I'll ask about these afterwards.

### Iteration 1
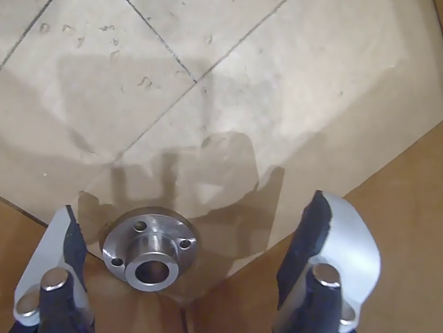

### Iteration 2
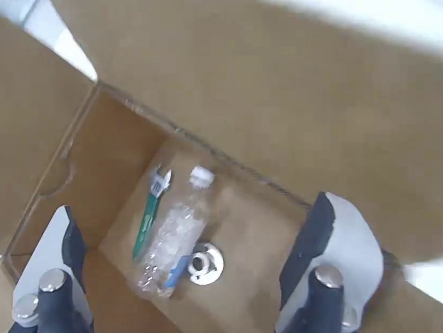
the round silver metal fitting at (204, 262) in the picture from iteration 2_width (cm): 5
